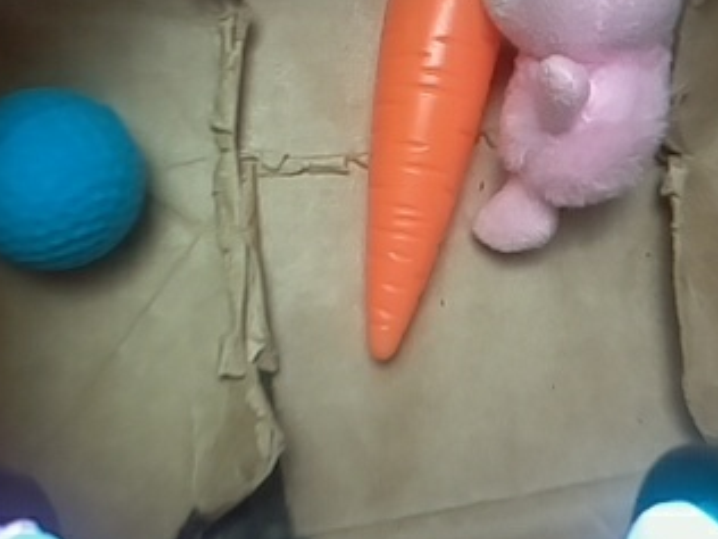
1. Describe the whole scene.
A blue textured ball, an orange plastic carrot and a pink stuffed toy lie on worn brown cardboard. The ball is on the left, while the carrot and the plush are close together toward the upper right. Parts of the gripper show at the bottom corners.
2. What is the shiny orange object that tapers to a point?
A toy carrot
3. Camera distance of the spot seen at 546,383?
19.2 centimeters
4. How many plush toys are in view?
One
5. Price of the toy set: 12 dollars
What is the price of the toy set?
12 dollars
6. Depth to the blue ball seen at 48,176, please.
15.3 centimeters
